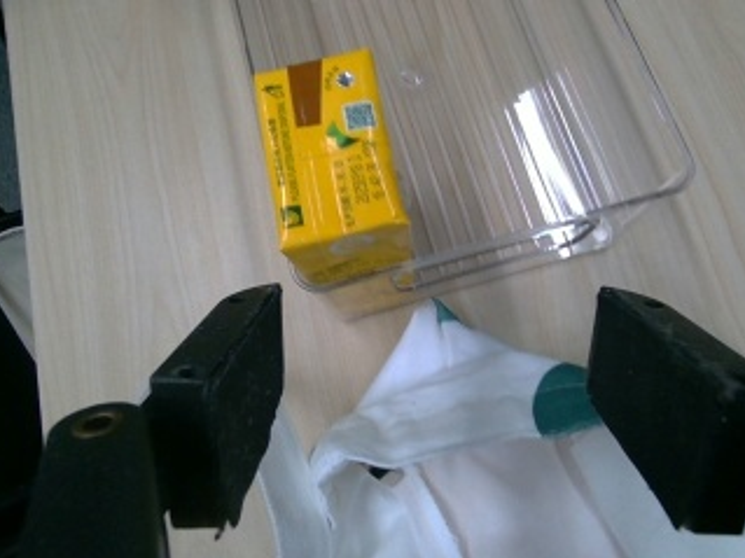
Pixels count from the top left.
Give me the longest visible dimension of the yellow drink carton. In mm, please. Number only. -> 73
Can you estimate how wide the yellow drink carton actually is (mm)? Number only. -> 38
